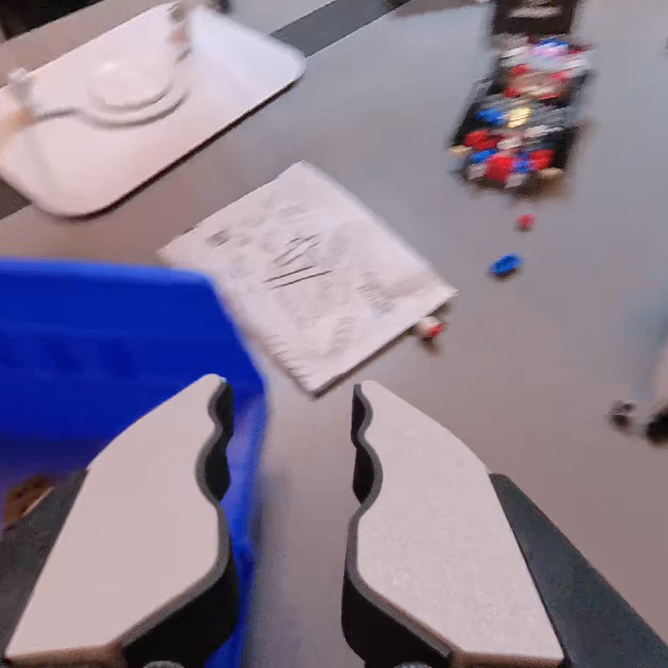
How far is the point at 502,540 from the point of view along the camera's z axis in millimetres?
76

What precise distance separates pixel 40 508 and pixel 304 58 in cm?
42.2

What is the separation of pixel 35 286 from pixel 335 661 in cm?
17.4

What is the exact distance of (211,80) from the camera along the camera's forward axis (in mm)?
396

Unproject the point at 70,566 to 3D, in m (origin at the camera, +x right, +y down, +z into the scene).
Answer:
(-0.040, 0.035, 0.064)

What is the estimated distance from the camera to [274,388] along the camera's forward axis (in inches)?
9.57

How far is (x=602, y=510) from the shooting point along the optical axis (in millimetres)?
211

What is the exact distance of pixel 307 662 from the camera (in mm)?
168

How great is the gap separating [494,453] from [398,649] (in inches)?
6.97

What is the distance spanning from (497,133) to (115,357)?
0.274m

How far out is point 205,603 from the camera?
0.062 m

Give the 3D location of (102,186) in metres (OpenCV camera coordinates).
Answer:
(-0.154, -0.092, 0.325)

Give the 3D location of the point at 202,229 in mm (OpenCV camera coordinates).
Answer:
(-82, -60, 304)

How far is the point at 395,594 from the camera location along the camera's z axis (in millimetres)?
65

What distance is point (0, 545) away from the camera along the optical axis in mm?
66

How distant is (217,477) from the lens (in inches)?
3.81
